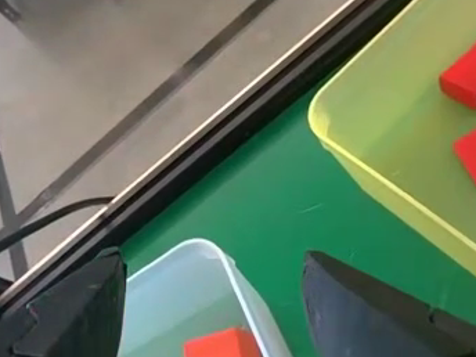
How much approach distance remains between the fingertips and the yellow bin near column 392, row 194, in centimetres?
I'd say 8.0 centimetres.
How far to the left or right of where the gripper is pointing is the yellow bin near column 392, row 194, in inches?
From here, 3.2 inches right.
